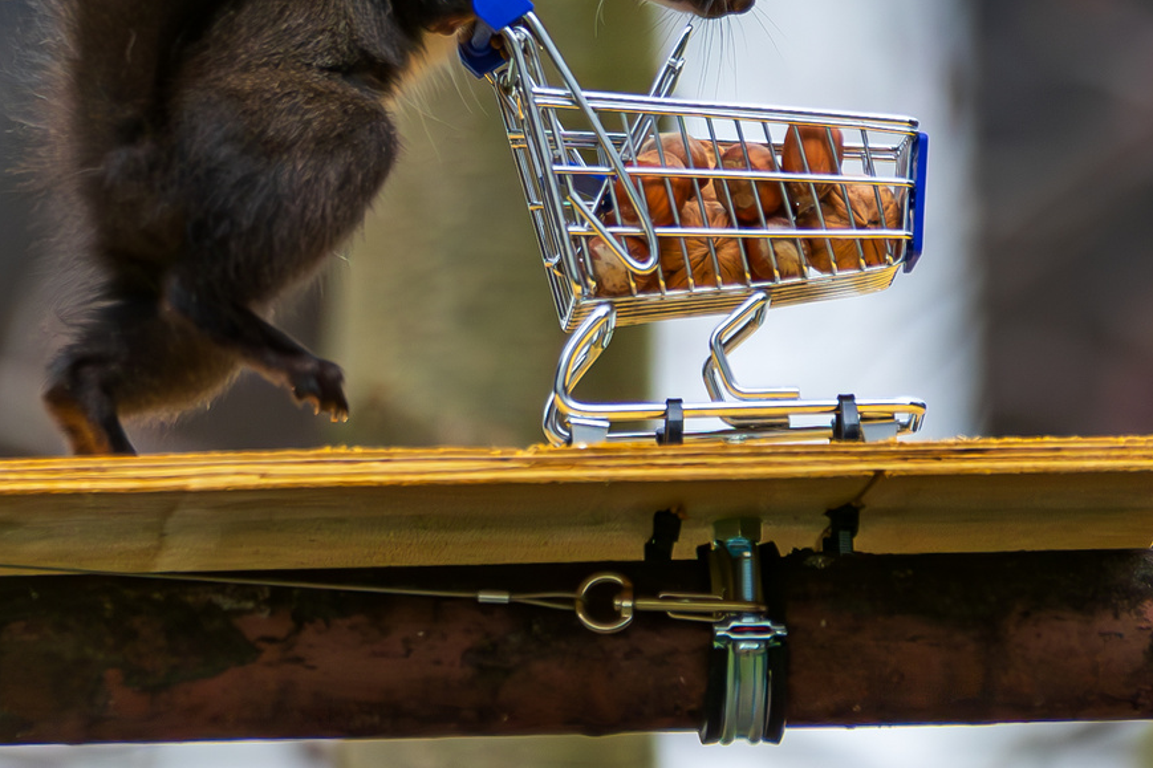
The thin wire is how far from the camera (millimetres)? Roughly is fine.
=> I'd estimate 798 mm.
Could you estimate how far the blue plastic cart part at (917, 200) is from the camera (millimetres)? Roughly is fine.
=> 820 mm or so.
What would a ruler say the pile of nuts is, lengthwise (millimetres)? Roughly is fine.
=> Approximately 85 mm.
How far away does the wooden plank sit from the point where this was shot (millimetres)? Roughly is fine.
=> Depth: 742 mm.
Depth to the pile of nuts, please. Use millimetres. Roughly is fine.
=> It's roughly 819 mm from the lens.
